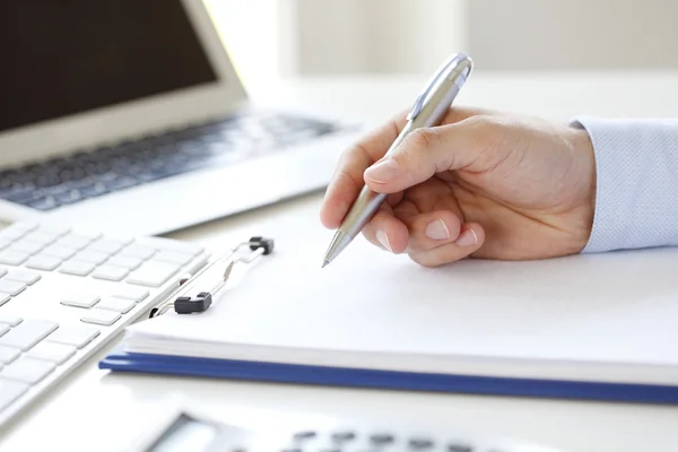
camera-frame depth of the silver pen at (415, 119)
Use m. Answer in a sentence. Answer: The range from the camera to the silver pen at (415, 119) is 0.712m.
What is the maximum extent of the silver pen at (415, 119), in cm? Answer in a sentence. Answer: At its longest, the silver pen at (415, 119) measures roughly 13.2cm.
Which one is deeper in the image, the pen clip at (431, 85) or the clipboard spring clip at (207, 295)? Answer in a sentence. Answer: Of the clipboard spring clip at (207, 295) and the pen clip at (431, 85), the one farther from the camera is the pen clip.
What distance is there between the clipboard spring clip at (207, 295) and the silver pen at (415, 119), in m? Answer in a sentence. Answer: Going straight from the clipboard spring clip at (207, 295) to the silver pen at (415, 119) covers 0.166m.
